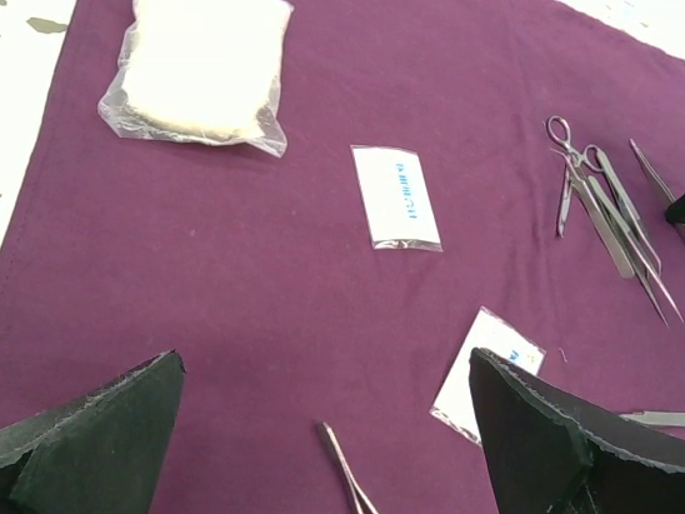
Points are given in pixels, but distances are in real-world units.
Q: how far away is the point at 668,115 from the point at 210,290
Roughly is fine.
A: 20 inches
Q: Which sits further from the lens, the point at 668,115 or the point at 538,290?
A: The point at 668,115
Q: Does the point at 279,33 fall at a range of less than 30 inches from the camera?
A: Yep
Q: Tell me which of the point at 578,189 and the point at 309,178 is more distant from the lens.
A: The point at 578,189
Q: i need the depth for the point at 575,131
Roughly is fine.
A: 16 inches
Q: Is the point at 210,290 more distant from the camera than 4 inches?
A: Yep
